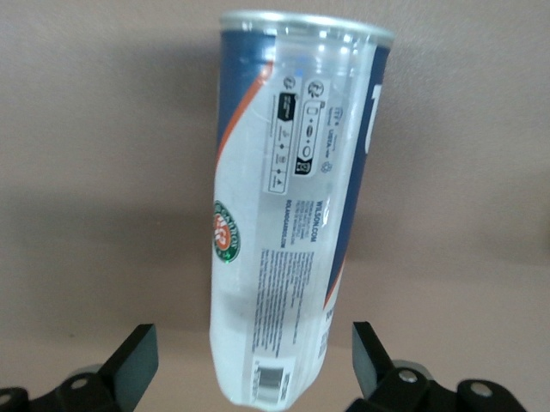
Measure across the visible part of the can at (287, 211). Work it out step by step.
True size ≈ 6.6 cm
Endpoints: (214, 195), (350, 225)
Apparent size = √((350 - 214)² + (225 - 195)²) = 139 px
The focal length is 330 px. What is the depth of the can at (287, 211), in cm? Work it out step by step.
Distance from the camera = focal length × true size / apparent size = 330 × 6.6 / 139 = 15.7 cm
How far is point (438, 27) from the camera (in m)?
0.168
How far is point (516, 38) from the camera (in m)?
0.167
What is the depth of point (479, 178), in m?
0.197
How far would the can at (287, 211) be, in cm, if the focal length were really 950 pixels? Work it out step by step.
Distance from the camera = focal length × true size / apparent size = 950 × 6.6 / 139 = 45.1 cm
